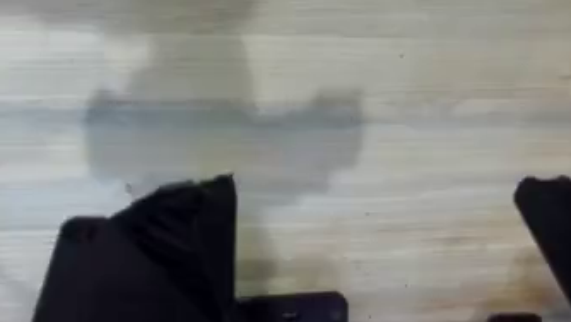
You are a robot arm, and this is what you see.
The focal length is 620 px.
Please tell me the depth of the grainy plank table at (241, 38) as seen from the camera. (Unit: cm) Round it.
44 cm.
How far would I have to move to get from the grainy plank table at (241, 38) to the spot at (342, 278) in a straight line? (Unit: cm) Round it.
20 cm.
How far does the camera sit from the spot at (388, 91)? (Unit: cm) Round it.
47 cm.
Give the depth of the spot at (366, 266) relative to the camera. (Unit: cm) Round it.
50 cm.
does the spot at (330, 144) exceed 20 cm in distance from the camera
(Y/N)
Y.
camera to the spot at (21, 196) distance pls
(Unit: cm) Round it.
42 cm.
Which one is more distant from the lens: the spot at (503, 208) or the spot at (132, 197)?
The spot at (503, 208).
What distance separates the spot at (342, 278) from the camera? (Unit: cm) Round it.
49 cm.
